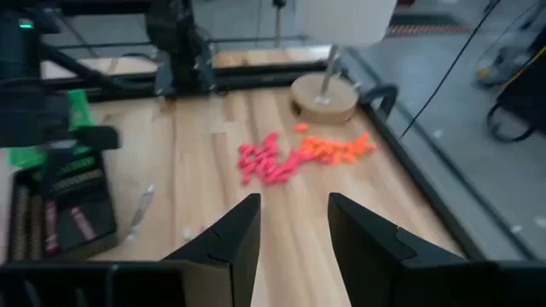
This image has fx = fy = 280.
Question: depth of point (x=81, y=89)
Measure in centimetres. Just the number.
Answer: 58.8

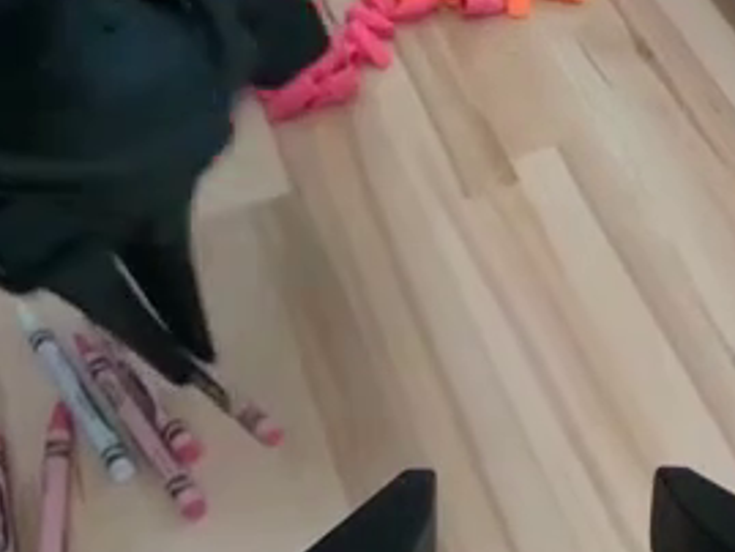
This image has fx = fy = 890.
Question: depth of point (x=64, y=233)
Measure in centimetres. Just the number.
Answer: 26.0

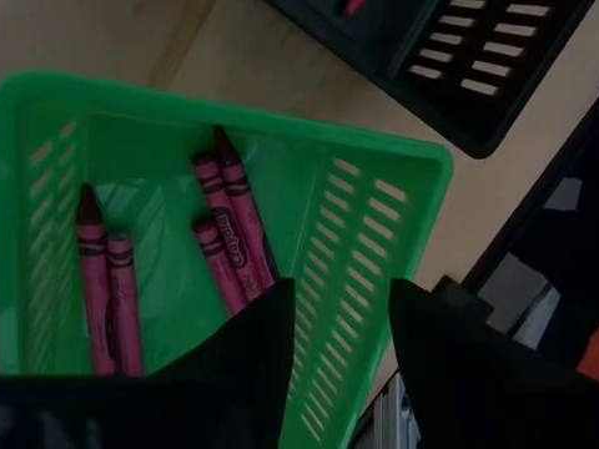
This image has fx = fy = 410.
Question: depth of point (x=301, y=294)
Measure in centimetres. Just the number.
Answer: 18.1

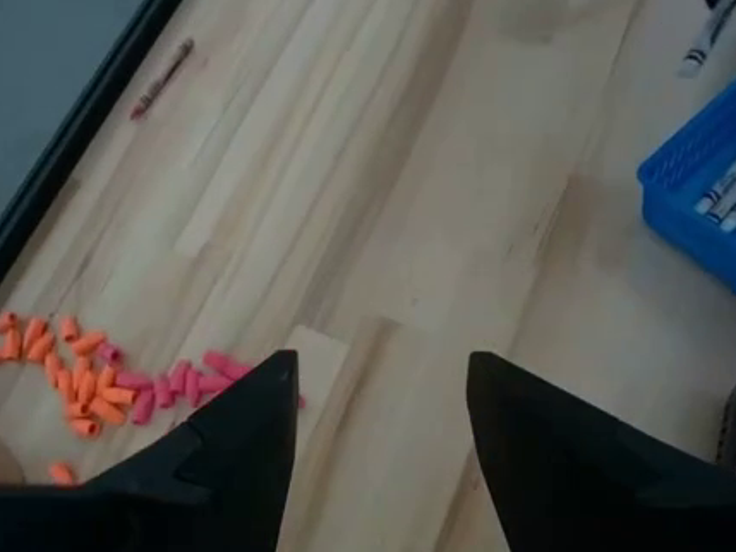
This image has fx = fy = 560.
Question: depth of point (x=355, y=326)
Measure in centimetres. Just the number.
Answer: 36.9

